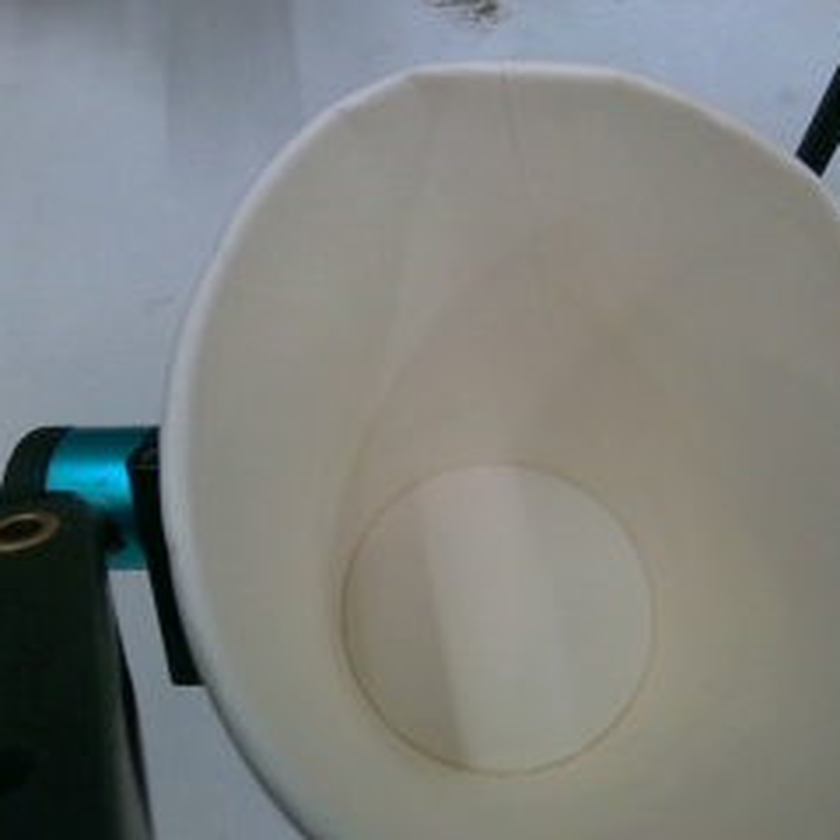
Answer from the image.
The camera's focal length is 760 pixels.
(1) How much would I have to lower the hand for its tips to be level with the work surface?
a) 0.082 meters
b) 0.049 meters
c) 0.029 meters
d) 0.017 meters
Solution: b)
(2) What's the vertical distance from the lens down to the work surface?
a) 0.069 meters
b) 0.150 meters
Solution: b)
